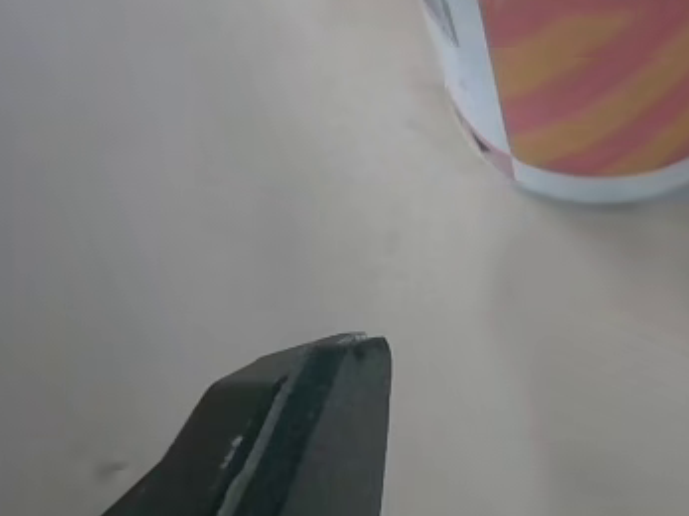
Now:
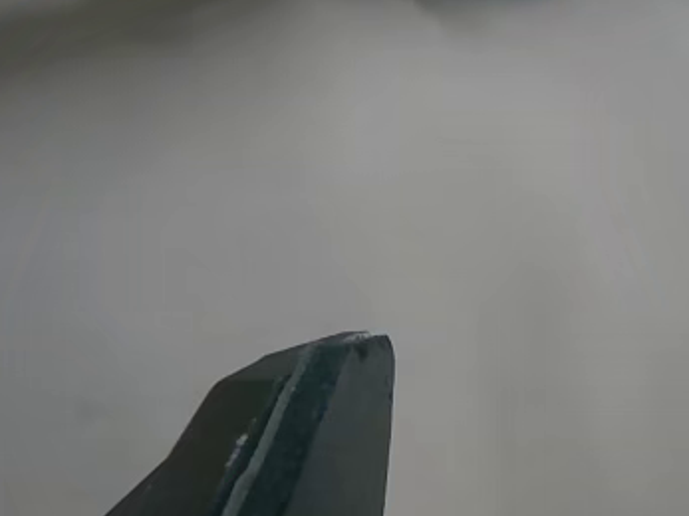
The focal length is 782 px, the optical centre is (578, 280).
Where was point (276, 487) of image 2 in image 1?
on the gripper
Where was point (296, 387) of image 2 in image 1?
on the gripper
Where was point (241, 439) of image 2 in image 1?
on the gripper
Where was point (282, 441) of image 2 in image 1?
on the gripper
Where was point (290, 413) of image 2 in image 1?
on the gripper
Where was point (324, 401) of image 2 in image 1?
on the gripper
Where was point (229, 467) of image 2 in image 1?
on the gripper
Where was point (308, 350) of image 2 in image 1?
on the gripper
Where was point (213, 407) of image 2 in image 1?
on the gripper
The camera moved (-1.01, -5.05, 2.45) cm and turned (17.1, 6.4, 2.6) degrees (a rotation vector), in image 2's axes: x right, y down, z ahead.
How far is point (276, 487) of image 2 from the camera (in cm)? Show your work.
Match in image 1: it moves with the camera, so can't triangulate
Depth ~ 6.3 cm
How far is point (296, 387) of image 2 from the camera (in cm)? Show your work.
Match in image 1: it moves with the camera, so can't triangulate
Depth ~ 7.3 cm
